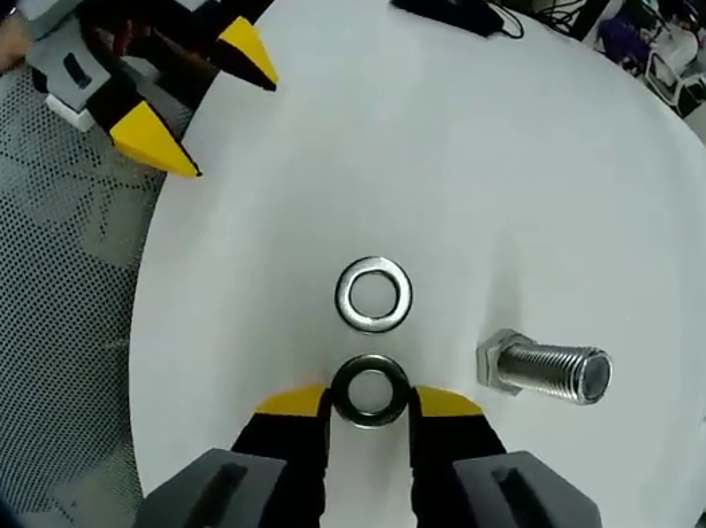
Tell me whether the washer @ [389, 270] needs to go down or up in the image to reach the thin bolt.

down

In terms of the image's left and right, which way does the washer go to reach the thin bolt?

right

Would carrying the washer to the thin bolt move it farther from the camera or closer to the camera?

closer

Is the 1.7 cm finger gap wide enough to fit the washer?

no

